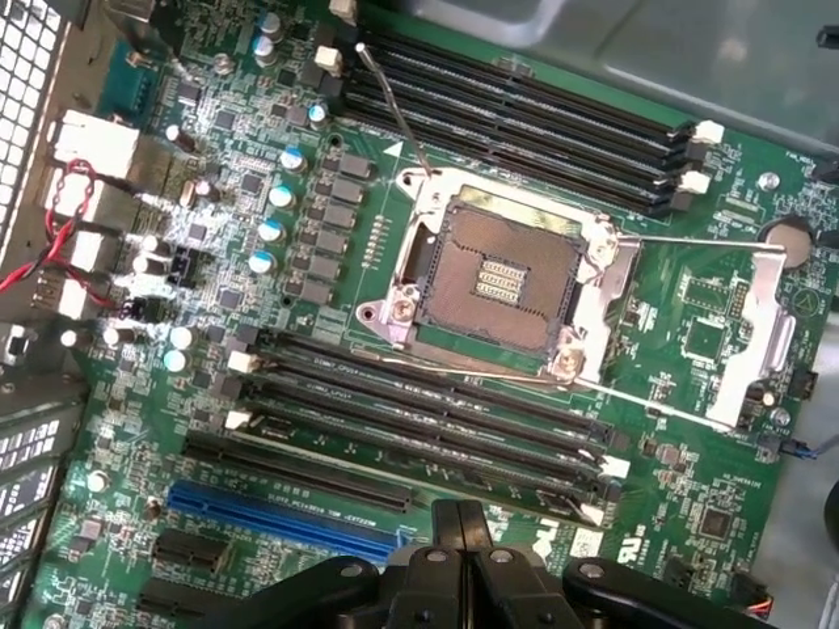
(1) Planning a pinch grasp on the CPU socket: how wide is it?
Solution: The CPU socket is roughly 6.0 cm across.
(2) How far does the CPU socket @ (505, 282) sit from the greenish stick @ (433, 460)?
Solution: The segment joining the greenish stick and the CPU socket has a length of 7.8 cm.
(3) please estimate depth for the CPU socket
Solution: In camera coordinates, the CPU socket has a depth of 21.2 cm.
